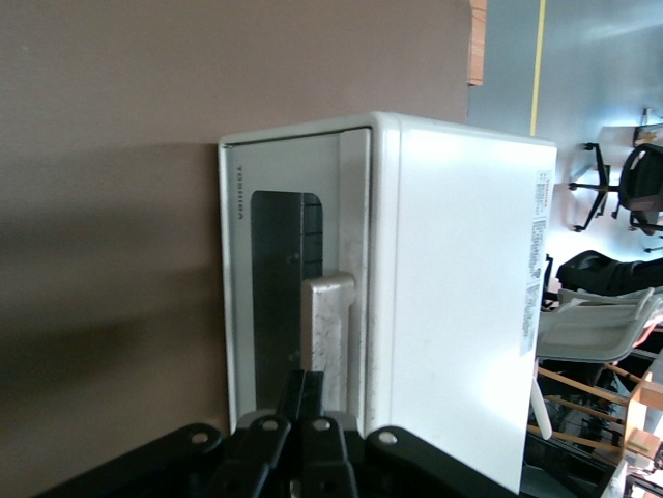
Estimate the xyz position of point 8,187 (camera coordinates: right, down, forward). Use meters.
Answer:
(-0.213, -0.041, 0.257)

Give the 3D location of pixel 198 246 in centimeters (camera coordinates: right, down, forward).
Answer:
(-12.0, -0.3, 34.8)

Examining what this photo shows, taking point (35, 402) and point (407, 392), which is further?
point (35, 402)

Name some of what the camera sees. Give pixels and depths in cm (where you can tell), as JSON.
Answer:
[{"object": "silver bar handle", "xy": [328, 315], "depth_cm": 20.4}, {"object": "cream-white oven", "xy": [457, 292], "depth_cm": 24.7}, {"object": "dark glass window", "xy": [278, 280]}]

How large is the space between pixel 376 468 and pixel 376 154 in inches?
5.40

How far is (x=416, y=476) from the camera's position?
0.088 metres

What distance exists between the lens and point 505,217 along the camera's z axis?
272mm

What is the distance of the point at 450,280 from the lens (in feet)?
0.789

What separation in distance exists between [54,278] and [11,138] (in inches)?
3.78

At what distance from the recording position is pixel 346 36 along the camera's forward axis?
42.1 cm

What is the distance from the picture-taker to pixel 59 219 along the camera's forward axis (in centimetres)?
27.8

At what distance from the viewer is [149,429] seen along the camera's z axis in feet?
1.120

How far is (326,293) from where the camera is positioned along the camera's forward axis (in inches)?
7.93

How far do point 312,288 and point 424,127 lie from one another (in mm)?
100

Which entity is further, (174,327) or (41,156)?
(174,327)

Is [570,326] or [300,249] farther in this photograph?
[570,326]

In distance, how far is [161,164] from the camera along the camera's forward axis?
12.49 inches

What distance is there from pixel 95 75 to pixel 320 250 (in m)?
0.207
